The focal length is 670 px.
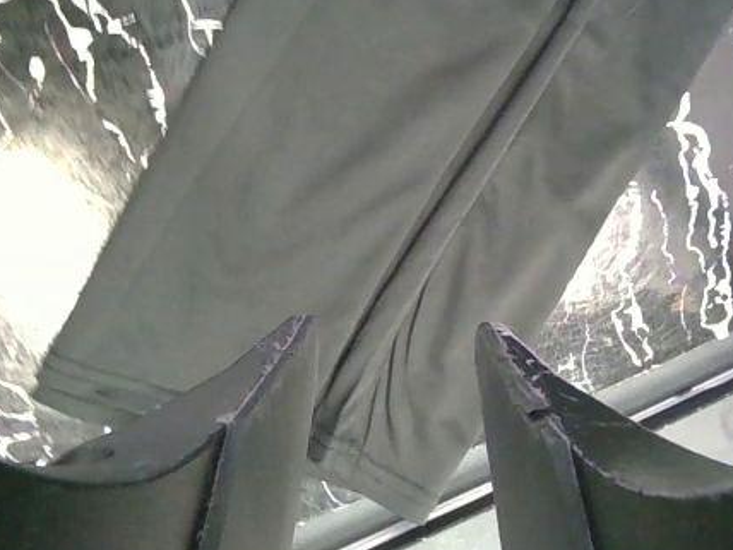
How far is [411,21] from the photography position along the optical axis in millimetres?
308

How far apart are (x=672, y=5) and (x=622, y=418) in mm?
328

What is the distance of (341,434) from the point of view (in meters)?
0.363

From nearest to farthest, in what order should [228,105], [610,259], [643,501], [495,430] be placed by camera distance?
1. [643,501]
2. [495,430]
3. [228,105]
4. [610,259]

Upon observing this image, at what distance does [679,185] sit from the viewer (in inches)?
14.74

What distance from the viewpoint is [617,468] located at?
0.068m

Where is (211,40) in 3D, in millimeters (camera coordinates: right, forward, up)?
(-67, 291, 103)

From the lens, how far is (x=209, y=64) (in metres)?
0.293

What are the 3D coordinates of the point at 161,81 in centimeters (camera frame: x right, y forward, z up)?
(-8.8, 29.0, 8.4)

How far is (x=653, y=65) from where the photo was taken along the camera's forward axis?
0.348m

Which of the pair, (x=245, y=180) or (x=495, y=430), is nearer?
(x=495, y=430)

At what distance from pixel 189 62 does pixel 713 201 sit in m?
0.302

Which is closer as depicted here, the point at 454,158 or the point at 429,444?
the point at 454,158

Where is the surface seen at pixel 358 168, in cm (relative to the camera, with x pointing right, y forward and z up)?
(-0.3, 32.3, 5.2)

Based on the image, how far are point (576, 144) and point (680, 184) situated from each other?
0.076m

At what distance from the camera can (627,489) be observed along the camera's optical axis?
5.4 cm

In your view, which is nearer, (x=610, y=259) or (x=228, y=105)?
(x=228, y=105)

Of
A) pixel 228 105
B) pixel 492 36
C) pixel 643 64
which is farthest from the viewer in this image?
pixel 643 64

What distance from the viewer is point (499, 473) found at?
0.408 ft

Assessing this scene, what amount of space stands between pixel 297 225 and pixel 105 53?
111 millimetres

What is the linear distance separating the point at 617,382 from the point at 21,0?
0.367 m

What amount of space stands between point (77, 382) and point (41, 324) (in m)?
0.032

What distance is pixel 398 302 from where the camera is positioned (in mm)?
348
